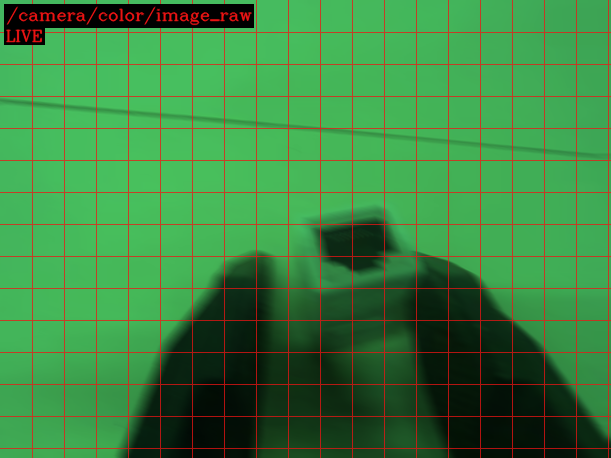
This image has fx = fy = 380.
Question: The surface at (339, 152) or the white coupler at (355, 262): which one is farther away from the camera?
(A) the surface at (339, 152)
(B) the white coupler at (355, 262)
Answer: A

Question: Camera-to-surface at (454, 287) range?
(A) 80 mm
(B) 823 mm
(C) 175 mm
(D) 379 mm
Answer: A

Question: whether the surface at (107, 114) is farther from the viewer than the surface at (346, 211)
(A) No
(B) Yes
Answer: B

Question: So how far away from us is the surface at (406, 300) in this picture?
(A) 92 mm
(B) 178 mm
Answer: A

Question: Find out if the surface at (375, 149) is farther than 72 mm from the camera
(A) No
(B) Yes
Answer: B

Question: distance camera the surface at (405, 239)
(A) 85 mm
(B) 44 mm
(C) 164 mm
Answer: A

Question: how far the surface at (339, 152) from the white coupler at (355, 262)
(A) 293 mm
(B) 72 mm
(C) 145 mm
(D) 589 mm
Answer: B

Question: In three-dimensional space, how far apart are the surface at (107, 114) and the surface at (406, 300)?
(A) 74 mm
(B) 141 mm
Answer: B

